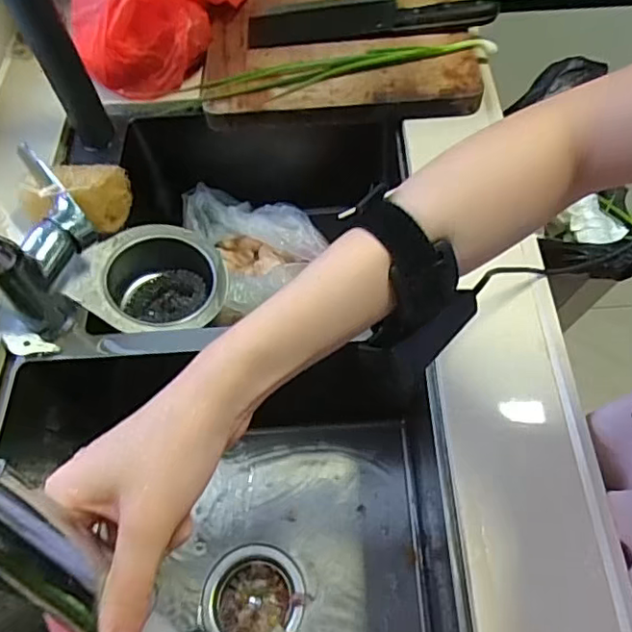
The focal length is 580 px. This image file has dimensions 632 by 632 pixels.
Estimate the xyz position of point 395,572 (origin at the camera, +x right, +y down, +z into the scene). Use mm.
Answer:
(87, 273, 624)

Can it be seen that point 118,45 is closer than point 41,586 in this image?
No

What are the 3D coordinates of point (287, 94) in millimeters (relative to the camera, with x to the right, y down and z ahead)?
(-31, -245, 636)

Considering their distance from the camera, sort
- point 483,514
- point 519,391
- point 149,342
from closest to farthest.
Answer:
1. point 483,514
2. point 519,391
3. point 149,342

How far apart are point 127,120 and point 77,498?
0.56 meters

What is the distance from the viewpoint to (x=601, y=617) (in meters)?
0.40

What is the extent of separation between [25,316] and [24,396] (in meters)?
0.10

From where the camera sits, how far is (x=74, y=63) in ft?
1.98

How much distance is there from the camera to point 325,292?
27.3cm

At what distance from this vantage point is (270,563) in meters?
0.65

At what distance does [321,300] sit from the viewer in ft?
0.90

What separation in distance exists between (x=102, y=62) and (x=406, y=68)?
0.34 metres

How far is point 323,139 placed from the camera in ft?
2.71

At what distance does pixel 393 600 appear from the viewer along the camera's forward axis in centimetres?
60.9

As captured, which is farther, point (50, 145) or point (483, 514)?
point (50, 145)

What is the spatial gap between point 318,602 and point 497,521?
0.27 m

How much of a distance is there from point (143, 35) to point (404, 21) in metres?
0.30

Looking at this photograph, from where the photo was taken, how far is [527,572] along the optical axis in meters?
0.41

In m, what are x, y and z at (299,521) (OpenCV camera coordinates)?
(-0.017, 0.229, 0.656)

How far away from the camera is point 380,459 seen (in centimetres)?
68.5

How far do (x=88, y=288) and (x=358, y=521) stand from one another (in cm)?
38.1

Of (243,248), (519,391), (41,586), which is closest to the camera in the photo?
(41,586)

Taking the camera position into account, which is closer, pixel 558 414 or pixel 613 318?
pixel 558 414
